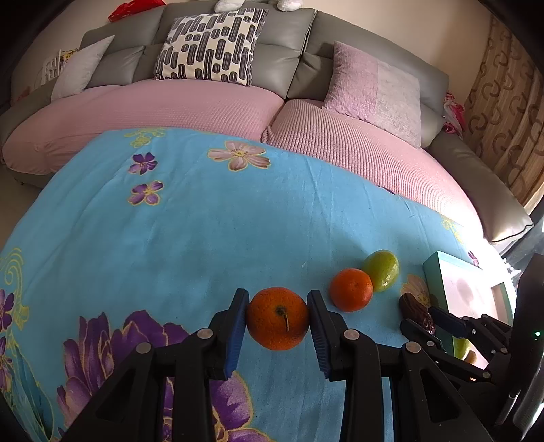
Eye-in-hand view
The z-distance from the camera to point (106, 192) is 181 millimetres.
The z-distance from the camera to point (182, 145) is 262 millimetres.
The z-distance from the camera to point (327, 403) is 119 millimetres.
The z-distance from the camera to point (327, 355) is 68 millimetres.
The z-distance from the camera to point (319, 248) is 211 millimetres.
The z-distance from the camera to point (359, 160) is 386 millimetres.
